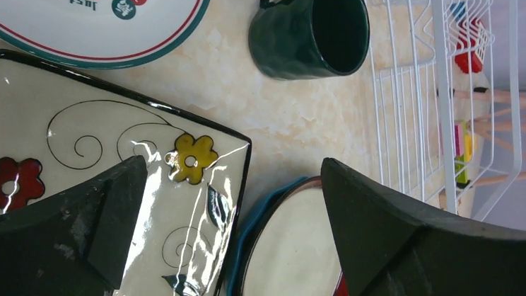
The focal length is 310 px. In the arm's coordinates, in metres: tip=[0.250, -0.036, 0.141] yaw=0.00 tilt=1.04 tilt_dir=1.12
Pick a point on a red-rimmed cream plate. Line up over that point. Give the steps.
Red-rimmed cream plate: at (95, 12)
Going straight down, the gripper lands at: (139, 152)
Gap right in the image: about -0.038 m
Gap up in the image: about 0.104 m
Image right, in the arm's axes = (cos(yaw), sin(yaw)) = (cos(0.00), sin(0.00)) = (1.000, 0.000)
Image up, in the arm's axes = (-sin(yaw), cos(yaw)) = (0.000, 1.000)
Move = gap right * image right + gap up * image up = -0.038 * (1.000, 0.000) + 0.104 * (0.000, 1.000) = (-0.038, 0.104) m
Target = tip + move = (0.250, -0.036) + (-0.038, 0.104) = (0.212, 0.068) m
Distance to move = sqrt((-0.038)^2 + 0.104^2) = 0.111 m
Lined up already (within 0.02 m)? 0.111 >= 0.02, so no
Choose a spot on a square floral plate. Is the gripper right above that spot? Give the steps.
Square floral plate: at (54, 124)
Going straight down, the gripper lands at: (139, 152)
Gap right in the image: about -0.063 m
Gap up in the image: about 0.021 m
Image right, in the arm's axes = (cos(yaw), sin(yaw)) = (cos(0.00), sin(0.00)) = (1.000, 0.000)
Image up, in the arm's axes = (-sin(yaw), cos(yaw)) = (0.000, 1.000)
Move = gap right * image right + gap up * image up = -0.063 * (1.000, 0.000) + 0.021 * (0.000, 1.000) = (-0.063, 0.021) m
Target = tip + move = (0.250, -0.036) + (-0.063, 0.021) = (0.187, -0.015) m
Distance to move = sqrt((-0.063)^2 + 0.021^2) = 0.066 m
Lined up (within 0.02 m)? 0.066 >= 0.02, so no
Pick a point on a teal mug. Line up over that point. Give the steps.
Teal mug: at (310, 26)
Going straight down, the gripper lands at: (139, 152)
Gap right in the image: about 0.105 m
Gap up in the image: about 0.101 m
Image right, in the arm's axes = (cos(yaw), sin(yaw)) = (cos(0.00), sin(0.00)) = (1.000, 0.000)
Image up, in the arm's axes = (-sin(yaw), cos(yaw)) = (0.000, 1.000)
Move = gap right * image right + gap up * image up = 0.105 * (1.000, 0.000) + 0.101 * (0.000, 1.000) = (0.105, 0.101) m
Target = tip + move = (0.250, -0.036) + (0.105, 0.101) = (0.355, 0.065) m
Distance to move = sqrt(0.105^2 + 0.101^2) = 0.146 m
Lined up already (within 0.02 m)? 0.146 >= 0.02, so no
